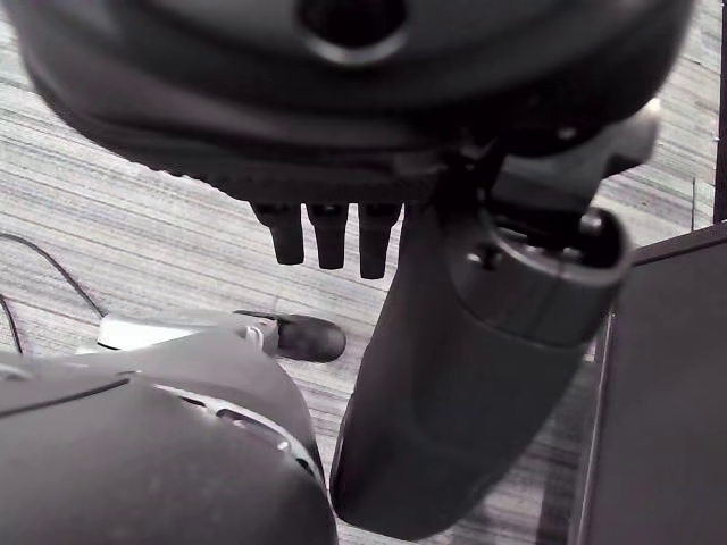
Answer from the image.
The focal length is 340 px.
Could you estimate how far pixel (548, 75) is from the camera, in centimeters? That's 3.8 cm.
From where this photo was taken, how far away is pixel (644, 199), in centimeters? Its depth is about 69.9 cm.
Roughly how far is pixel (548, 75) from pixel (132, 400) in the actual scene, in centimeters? It's about 9.7 cm.
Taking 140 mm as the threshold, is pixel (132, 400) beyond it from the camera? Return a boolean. False
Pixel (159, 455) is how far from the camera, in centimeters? 6.5 cm, roughly.
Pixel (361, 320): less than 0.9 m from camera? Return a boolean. True
